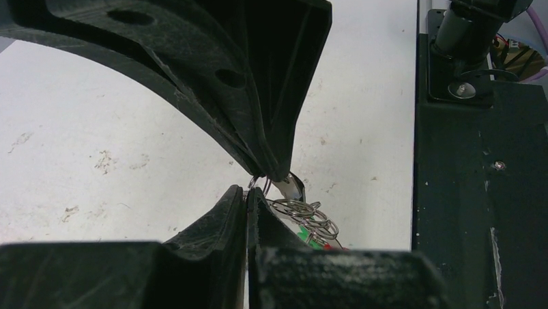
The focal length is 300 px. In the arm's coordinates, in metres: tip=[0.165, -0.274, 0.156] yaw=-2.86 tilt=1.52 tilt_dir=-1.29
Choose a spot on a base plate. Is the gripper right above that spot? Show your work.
Base plate: at (481, 196)
Spot straight below the gripper: (246, 191)
Error right in the picture ≈ 0.209 m
Error up in the picture ≈ 0.065 m
Picture right, in the arm's axes = (cos(yaw), sin(yaw)) = (cos(-2.86), sin(-2.86)) = (-0.961, -0.278)
Picture up, in the arm's axes = (-sin(yaw), cos(yaw)) = (0.278, -0.961)
Move = error right * picture right + error up * picture up = 0.209 * (-0.961, -0.278) + 0.065 * (0.278, -0.961) = (-0.183, -0.121) m
Target = tip + move = (0.165, -0.274) + (-0.183, -0.121) = (-0.018, -0.395) m
Length of the move = sqrt((-0.183)^2 + (-0.121)^2) = 0.219 m
Lined up (within 0.02 m)? 0.219 >= 0.02, so no
